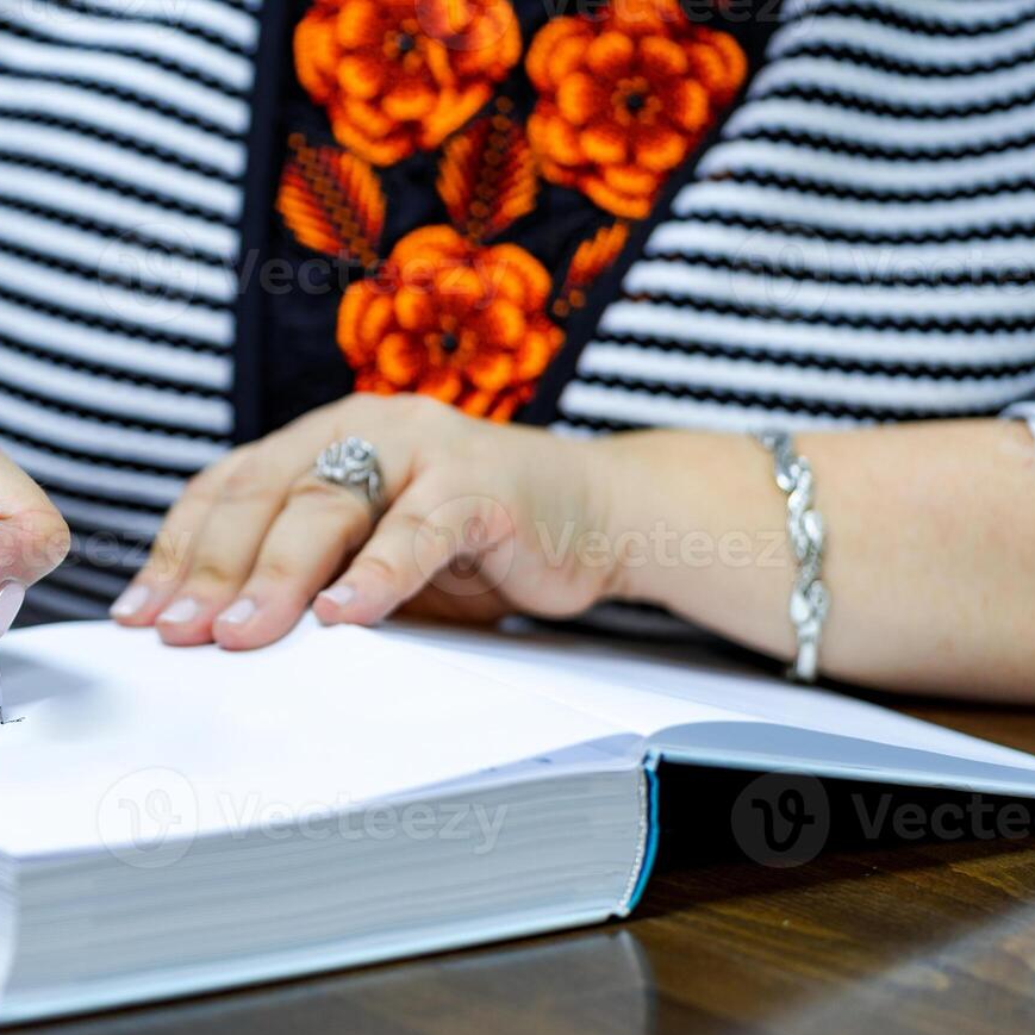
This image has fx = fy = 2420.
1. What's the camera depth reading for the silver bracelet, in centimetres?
about 62.7 centimetres
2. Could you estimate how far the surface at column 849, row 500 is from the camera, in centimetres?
about 63.0 centimetres
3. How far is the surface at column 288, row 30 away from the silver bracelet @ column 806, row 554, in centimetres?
about 21.1 centimetres
